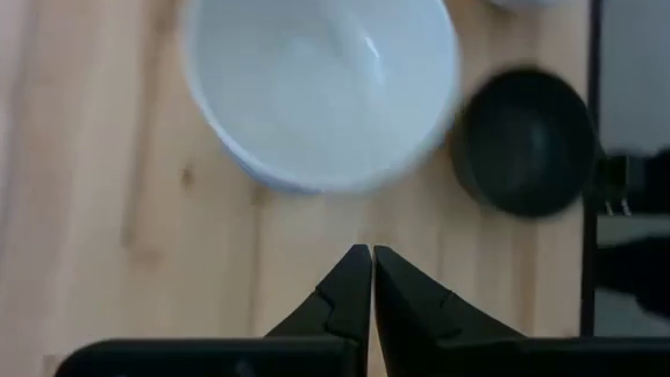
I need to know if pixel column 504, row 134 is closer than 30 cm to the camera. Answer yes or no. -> No.
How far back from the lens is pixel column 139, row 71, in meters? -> 0.348 m.
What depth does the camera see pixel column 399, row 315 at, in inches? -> 2.9 in.
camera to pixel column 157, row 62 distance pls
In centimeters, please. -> 35.3 cm.
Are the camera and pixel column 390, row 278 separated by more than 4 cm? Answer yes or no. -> Yes.
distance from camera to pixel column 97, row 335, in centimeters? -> 32.2 cm.
